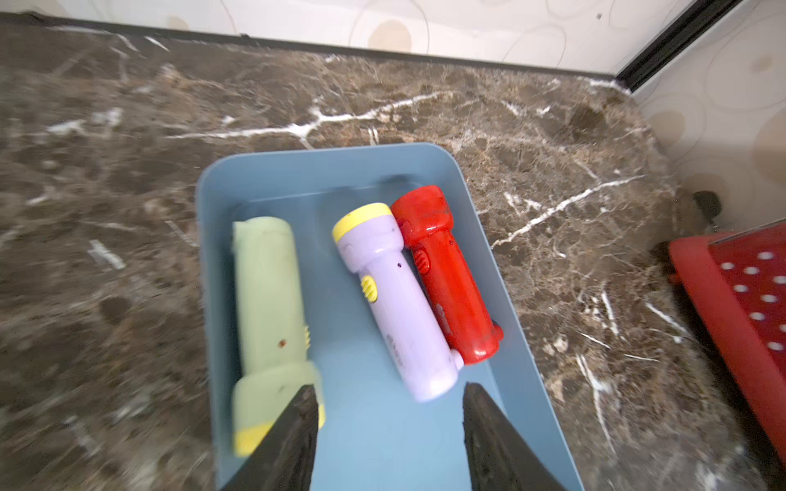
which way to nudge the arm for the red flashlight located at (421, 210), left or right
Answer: To bring the tool in line with the red flashlight, nudge it right.
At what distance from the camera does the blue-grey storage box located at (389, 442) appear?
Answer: The blue-grey storage box sits 18.0cm from the camera.
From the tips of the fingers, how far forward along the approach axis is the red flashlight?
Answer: Along the tool axis, the red flashlight sits beyond the tool tip by 12.8cm.
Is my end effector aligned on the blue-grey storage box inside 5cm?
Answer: No
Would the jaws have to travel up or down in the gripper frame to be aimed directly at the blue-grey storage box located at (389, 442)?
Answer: In the tool frame, pointing straight at the blue-grey storage box located at (389, 442) requires the gripper to move down.
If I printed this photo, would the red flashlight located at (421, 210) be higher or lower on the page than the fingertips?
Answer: The red flashlight located at (421, 210) is higher in the photo.
